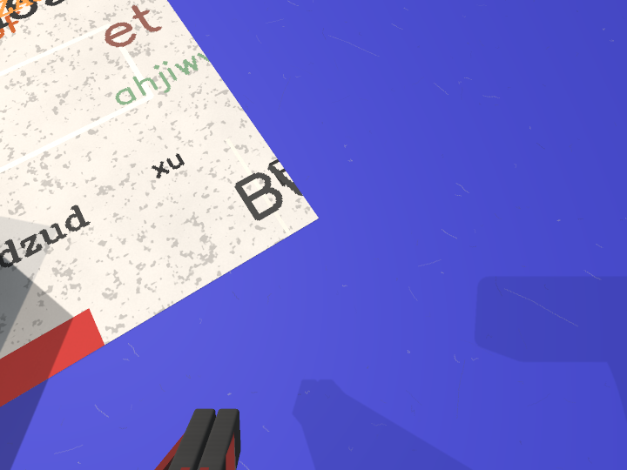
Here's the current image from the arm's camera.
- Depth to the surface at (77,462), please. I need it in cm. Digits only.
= 14.5
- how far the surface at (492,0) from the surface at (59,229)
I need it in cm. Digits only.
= 25.5
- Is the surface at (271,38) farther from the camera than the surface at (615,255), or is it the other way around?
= surface at (271,38)
